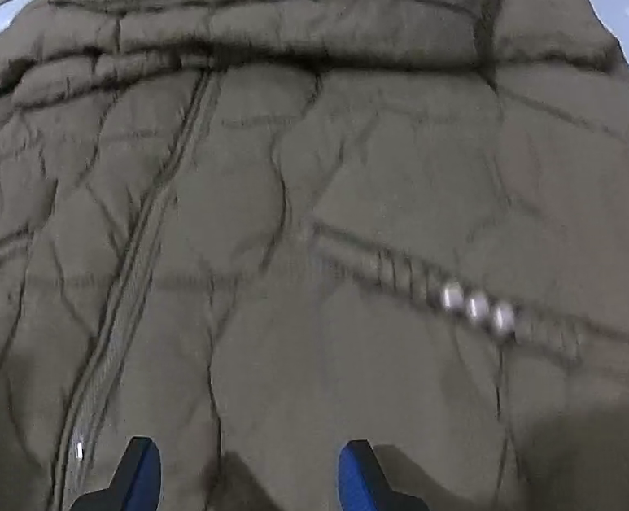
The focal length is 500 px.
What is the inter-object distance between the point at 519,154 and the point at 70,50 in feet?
0.870

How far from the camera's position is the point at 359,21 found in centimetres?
23.7

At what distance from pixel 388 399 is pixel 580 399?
0.206 feet

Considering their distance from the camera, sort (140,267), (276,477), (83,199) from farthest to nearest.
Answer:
(83,199)
(140,267)
(276,477)

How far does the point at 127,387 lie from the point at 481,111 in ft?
0.642

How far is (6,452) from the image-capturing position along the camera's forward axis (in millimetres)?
148

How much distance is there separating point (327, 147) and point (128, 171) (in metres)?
0.097

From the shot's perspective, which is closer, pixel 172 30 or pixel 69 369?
pixel 69 369

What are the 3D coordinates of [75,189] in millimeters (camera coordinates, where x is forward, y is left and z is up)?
(226, 116, 35)

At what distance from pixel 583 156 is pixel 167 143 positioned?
0.200 meters

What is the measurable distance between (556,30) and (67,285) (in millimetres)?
296

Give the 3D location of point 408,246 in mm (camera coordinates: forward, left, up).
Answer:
(175, -33, 3)

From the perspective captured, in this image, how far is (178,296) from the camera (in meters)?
0.180

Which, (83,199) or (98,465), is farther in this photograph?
(83,199)

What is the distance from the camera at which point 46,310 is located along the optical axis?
0.601ft

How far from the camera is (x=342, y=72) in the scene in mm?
256

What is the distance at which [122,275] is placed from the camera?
0.191 m

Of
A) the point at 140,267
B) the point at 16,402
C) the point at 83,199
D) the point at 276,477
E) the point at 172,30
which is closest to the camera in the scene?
the point at 276,477

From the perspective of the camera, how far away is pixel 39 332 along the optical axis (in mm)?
177

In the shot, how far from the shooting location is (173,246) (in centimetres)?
19.6

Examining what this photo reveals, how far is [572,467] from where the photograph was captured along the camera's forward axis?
126 mm

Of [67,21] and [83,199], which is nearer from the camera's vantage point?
[83,199]

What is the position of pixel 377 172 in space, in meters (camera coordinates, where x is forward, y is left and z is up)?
(0.202, -0.026, 0.034)
